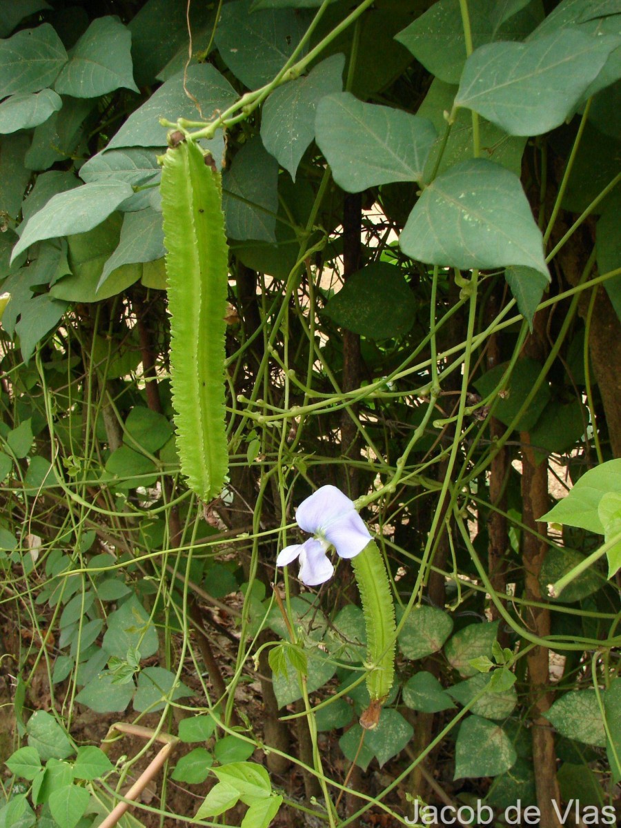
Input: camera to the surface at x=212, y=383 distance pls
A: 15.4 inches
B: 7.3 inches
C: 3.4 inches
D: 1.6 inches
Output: A
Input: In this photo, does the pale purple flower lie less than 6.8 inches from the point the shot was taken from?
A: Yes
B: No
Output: B
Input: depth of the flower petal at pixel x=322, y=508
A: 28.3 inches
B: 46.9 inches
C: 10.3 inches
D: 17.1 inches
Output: D
